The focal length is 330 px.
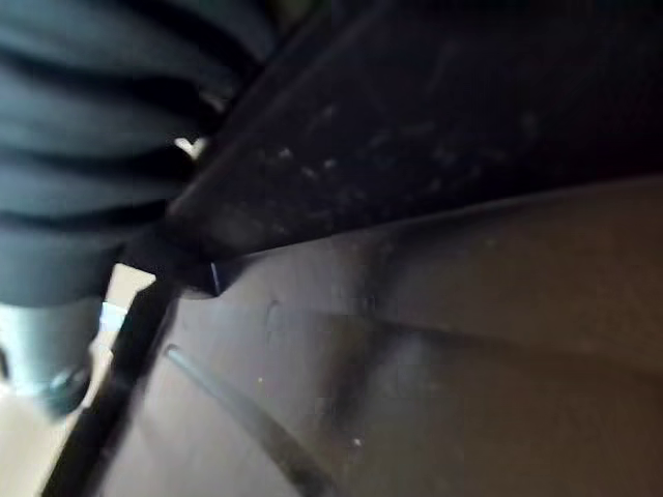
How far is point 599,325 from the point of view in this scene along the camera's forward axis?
41mm

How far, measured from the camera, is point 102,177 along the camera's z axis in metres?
0.074

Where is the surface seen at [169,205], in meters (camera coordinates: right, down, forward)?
(-0.044, -0.018, 0.098)

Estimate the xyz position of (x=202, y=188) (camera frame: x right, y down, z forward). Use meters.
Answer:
(-0.030, -0.020, 0.088)

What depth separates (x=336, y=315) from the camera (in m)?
0.090

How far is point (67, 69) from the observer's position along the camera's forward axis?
0.263 ft

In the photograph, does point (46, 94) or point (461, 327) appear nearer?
point (461, 327)

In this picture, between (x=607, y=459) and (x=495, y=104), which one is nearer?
(x=607, y=459)

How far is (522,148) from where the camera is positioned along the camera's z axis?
0.068 meters

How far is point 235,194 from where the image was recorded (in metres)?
0.097

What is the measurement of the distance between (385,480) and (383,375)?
0.027 meters

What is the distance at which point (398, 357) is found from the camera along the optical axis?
0.207 ft

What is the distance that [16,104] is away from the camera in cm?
8.0

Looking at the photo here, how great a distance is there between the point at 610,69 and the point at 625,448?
0.055 m

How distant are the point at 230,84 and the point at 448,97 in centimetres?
4.3

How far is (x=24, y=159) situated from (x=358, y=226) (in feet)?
0.240

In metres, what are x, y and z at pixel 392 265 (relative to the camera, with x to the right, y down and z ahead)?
(0.017, 0.000, 0.071)

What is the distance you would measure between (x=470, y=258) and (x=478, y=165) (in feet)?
0.085

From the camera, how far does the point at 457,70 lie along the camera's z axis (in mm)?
60
